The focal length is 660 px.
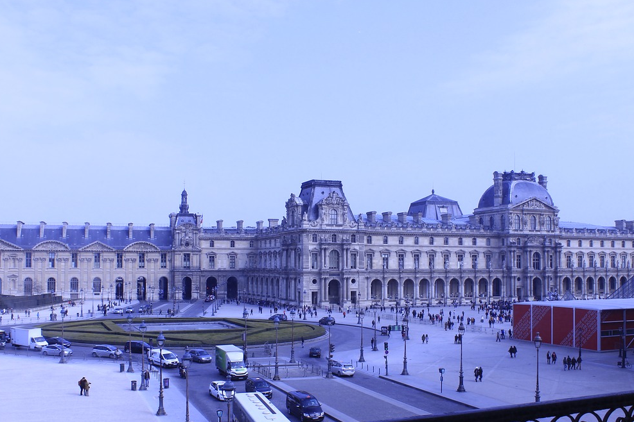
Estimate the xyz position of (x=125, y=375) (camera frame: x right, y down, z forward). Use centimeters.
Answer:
(-1138, 981, 3875)

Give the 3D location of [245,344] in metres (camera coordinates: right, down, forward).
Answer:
(-4.86, 9.10, 44.47)

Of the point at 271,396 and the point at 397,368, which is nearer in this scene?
the point at 271,396

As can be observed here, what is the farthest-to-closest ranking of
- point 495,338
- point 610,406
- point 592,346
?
point 495,338
point 592,346
point 610,406

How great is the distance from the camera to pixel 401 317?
7233 cm

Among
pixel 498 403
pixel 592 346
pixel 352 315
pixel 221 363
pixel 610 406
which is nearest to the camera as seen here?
pixel 610 406

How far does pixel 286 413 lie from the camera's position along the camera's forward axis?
2878 cm

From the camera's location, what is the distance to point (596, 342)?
151 feet

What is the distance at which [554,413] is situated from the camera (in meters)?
5.61

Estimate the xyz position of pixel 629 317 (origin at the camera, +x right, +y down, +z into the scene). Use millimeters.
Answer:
(22278, 7581, 46410)

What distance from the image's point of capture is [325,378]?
37859mm

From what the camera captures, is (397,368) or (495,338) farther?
(495,338)

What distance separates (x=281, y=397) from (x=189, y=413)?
5.77 meters

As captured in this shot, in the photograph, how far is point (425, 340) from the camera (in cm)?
5308

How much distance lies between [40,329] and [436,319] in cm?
4002

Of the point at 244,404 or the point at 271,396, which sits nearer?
the point at 244,404

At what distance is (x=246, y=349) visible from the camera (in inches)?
1816

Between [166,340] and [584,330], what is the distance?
3082cm

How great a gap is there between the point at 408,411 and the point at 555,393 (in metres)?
8.38

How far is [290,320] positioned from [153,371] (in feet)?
92.4

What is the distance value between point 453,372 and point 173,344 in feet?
70.8

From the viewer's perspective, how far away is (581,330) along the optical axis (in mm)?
46607

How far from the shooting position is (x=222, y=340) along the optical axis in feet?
165
